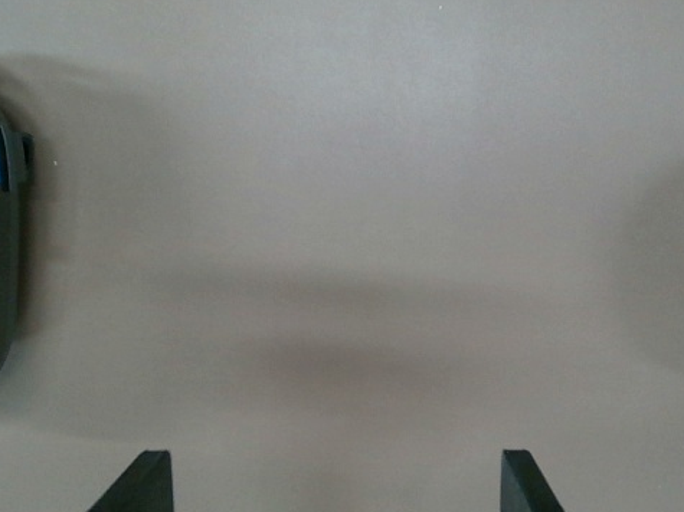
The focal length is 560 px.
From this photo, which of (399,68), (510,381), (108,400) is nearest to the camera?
(399,68)

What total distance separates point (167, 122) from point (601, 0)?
465mm

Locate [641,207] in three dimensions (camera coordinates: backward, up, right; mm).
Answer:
(-578, 52, 321)

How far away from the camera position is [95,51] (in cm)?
59.2

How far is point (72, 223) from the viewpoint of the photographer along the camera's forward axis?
2.063 ft

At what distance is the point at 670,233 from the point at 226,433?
21.53 inches

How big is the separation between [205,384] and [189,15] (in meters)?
0.403

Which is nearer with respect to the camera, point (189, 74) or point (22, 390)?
point (189, 74)

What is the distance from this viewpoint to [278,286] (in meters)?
0.624

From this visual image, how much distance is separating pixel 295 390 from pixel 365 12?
1.370 ft

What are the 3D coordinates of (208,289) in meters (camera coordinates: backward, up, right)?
(-0.631, -0.038, -0.148)

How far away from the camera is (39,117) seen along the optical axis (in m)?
0.610

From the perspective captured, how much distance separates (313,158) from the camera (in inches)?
23.45

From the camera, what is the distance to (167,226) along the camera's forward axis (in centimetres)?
62.1

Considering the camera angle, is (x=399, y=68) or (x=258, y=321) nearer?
(x=399, y=68)

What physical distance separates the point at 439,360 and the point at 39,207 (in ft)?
1.556

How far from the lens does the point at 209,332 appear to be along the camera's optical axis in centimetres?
64.0

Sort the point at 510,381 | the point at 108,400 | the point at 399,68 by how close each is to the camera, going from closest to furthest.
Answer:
1. the point at 399,68
2. the point at 510,381
3. the point at 108,400

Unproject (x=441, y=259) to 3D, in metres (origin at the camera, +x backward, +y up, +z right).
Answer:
(-0.605, -0.004, 0.109)

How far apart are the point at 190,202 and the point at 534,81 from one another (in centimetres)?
38.6

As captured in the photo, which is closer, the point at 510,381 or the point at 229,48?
the point at 229,48

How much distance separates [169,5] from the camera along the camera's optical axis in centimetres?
57.8

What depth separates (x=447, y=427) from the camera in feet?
2.097
